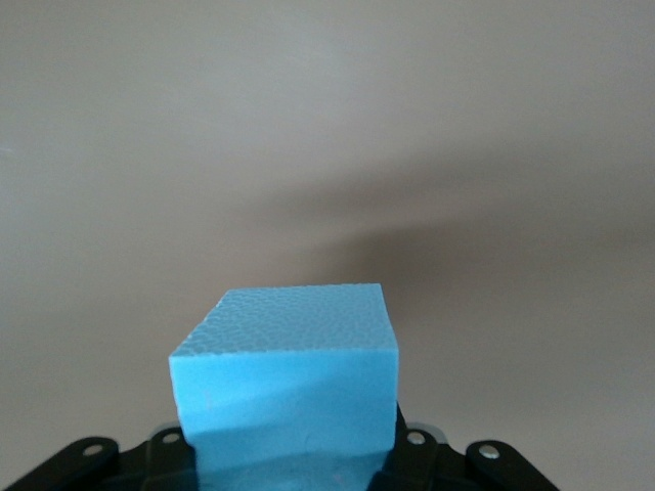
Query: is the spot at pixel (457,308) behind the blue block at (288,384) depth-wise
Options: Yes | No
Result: Yes
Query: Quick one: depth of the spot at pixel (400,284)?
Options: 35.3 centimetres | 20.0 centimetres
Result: 35.3 centimetres
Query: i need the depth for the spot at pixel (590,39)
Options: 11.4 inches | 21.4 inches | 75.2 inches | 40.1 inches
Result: 11.4 inches
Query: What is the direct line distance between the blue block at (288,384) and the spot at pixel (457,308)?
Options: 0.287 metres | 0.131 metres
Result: 0.287 metres
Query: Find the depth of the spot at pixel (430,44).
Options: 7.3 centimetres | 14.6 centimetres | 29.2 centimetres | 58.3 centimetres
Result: 29.2 centimetres
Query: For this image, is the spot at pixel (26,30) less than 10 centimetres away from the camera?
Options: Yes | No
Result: No
